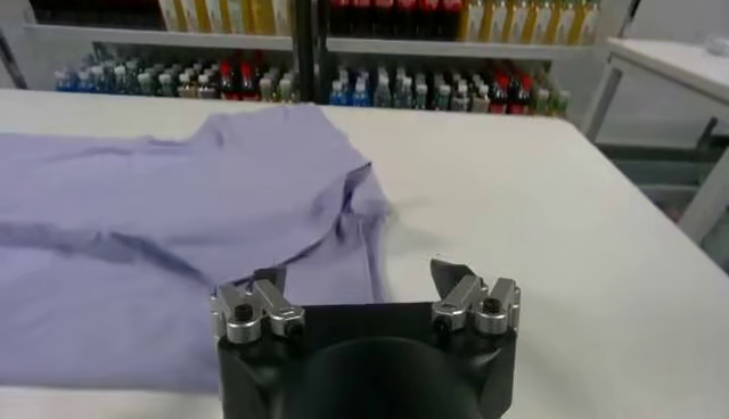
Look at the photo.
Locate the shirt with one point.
(171, 228)

